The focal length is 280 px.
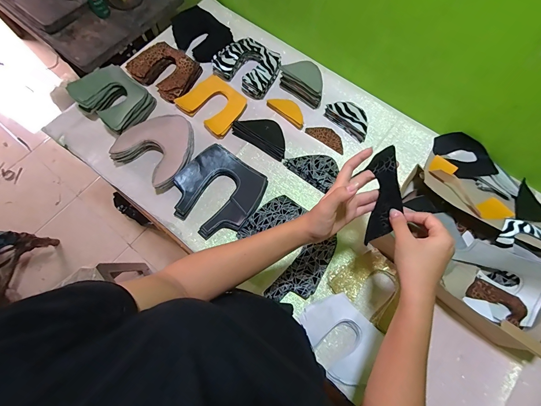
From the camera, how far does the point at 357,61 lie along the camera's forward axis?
2.344 feet

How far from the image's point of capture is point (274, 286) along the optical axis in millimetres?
569

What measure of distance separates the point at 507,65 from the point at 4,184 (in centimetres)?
213.4

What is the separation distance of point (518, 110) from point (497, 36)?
0.482 feet

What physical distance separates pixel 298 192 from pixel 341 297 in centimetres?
24.5

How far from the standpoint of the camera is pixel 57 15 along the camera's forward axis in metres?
0.831

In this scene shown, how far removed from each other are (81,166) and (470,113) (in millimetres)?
1734

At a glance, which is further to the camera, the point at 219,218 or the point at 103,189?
the point at 103,189

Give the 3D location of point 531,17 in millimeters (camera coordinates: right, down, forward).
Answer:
(407, -288, 436)

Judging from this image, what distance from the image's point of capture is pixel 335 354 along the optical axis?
541mm

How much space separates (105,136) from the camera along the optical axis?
71.6cm

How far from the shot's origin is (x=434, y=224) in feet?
1.160

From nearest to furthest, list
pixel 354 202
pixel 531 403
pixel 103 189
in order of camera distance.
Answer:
pixel 354 202
pixel 531 403
pixel 103 189

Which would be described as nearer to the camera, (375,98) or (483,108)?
(483,108)

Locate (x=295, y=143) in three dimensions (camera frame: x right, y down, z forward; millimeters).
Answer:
(63, -147, 690)

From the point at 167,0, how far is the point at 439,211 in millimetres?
996

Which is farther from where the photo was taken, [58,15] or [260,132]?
[58,15]

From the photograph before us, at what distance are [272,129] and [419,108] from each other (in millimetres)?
367

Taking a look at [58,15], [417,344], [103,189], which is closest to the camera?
[417,344]

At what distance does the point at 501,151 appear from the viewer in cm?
63.0

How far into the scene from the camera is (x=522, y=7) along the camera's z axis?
437mm

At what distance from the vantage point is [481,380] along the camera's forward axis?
0.514 m

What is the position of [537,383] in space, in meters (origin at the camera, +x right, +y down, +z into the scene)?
(0.478, 0.324, 0.501)
